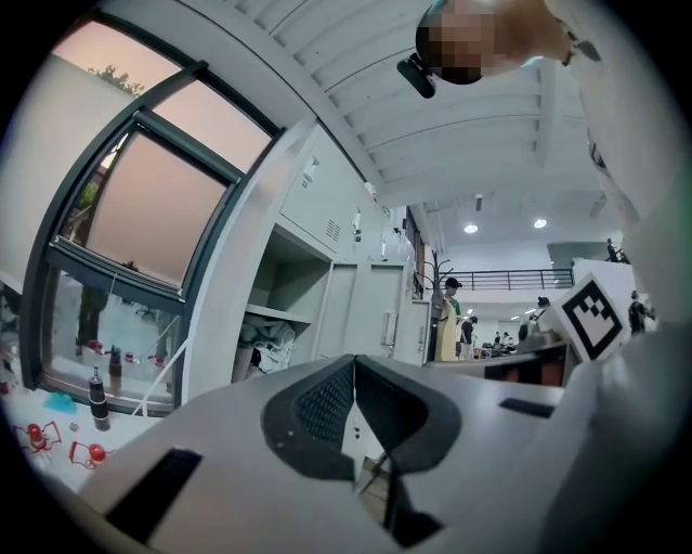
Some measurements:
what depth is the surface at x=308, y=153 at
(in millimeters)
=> 461 millimeters
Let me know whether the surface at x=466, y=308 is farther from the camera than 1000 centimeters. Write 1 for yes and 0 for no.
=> 0
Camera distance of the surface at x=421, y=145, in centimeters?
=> 128.9 centimeters
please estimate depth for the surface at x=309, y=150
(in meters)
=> 0.466 meters
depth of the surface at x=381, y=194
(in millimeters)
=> 1836 millimeters
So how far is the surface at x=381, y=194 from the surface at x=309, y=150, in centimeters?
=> 158.6 centimeters
